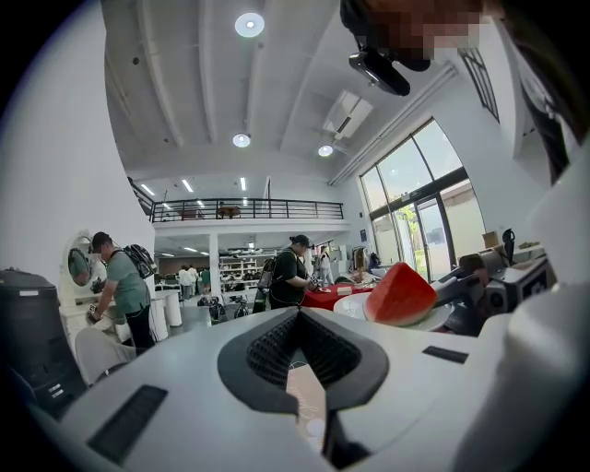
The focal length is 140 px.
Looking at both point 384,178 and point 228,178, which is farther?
point 228,178

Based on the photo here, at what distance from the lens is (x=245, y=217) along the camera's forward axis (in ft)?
16.626

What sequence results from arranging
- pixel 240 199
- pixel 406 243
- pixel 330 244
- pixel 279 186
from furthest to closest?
pixel 330 244 → pixel 279 186 → pixel 240 199 → pixel 406 243

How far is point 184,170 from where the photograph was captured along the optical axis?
4568 mm

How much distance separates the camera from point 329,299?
1.345m

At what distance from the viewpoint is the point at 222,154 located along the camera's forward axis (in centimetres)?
488.2

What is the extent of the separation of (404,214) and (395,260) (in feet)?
5.007

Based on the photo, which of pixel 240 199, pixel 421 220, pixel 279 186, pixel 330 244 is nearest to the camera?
pixel 421 220

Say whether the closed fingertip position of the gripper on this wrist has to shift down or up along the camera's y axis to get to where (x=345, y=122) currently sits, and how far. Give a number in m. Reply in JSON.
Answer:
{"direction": "up", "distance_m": 3.290}

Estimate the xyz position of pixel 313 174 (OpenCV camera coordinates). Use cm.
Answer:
(74.5, -289.3, 596.3)

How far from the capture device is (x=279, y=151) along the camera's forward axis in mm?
5532

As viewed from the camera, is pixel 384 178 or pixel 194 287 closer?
pixel 384 178

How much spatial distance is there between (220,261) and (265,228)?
183.3 cm

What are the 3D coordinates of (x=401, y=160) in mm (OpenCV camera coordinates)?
(3377, -2539, 3594)

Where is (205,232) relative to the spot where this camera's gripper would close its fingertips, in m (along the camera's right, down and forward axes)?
(-2.933, -0.249, 3.884)

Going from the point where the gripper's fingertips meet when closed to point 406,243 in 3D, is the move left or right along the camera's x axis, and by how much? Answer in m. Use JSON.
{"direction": "right", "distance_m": 3.441}

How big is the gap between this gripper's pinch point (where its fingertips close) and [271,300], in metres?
1.550

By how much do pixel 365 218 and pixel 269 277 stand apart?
14.929 ft

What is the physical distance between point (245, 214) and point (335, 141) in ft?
13.905

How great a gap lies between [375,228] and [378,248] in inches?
29.88

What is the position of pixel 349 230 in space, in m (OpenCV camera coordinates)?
(2.196, -0.373, 5.658)

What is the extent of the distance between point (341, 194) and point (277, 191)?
9.329 feet

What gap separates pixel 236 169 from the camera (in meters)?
5.181

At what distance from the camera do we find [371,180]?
4.833 metres

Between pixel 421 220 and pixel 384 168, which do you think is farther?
pixel 384 168

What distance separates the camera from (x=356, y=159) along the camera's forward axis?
4.648 metres

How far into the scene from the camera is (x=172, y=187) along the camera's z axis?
5.394m
